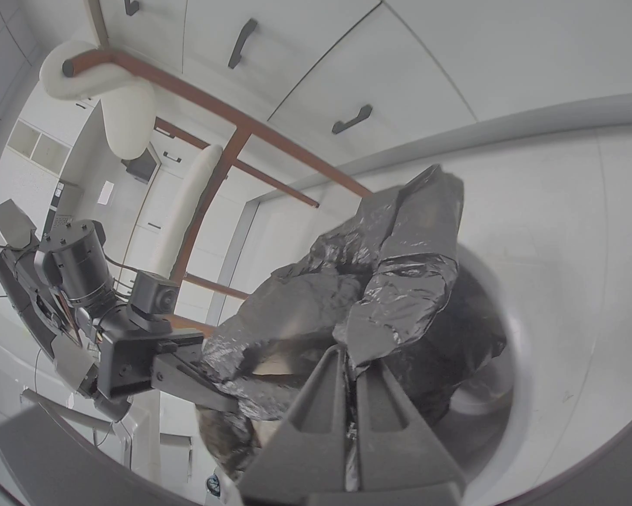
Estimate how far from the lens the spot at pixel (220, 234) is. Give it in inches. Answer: about 61.3 inches
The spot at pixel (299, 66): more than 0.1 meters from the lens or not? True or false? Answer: true
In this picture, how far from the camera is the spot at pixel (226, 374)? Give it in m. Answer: about 0.137 meters
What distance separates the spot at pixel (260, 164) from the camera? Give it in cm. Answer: about 74.3 centimeters
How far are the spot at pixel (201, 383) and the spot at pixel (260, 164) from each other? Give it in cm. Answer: about 72.7 centimeters
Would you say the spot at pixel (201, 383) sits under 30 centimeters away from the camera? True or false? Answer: true
